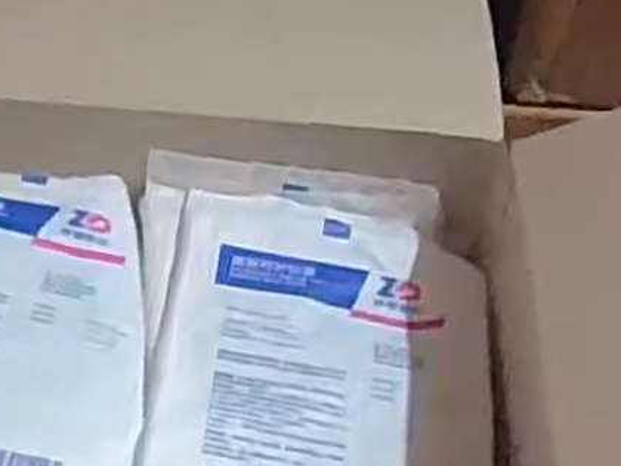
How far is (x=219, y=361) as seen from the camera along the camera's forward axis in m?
0.42

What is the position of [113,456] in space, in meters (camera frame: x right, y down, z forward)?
(-0.069, 0.078, 0.376)

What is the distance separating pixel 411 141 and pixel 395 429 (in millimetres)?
132

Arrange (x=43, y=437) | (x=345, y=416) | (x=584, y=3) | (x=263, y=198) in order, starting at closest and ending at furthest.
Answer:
(x=43, y=437), (x=345, y=416), (x=263, y=198), (x=584, y=3)

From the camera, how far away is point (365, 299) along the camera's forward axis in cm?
45.9

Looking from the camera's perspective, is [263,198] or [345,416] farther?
[263,198]

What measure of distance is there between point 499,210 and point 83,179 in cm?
17.9

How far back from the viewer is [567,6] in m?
0.69

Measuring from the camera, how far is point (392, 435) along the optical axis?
409mm

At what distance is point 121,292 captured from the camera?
0.43 m

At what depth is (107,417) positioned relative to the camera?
385 mm

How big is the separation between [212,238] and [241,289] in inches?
1.14

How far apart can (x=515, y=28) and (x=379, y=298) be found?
0.30 m

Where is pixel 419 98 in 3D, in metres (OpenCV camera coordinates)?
(0.045, -0.058, 0.484)

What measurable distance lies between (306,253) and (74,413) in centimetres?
12.9

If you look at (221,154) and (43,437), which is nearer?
(43,437)

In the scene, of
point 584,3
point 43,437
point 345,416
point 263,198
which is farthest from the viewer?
point 584,3

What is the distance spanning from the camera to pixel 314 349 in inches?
16.98

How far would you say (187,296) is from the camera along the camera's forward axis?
43.7 cm

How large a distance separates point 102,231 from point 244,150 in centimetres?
7.5

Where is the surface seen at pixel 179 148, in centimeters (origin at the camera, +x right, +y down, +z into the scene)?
(-5.8, -3.7, 48.1)

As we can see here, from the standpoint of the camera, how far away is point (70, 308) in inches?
16.29

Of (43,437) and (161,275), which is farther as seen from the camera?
(161,275)
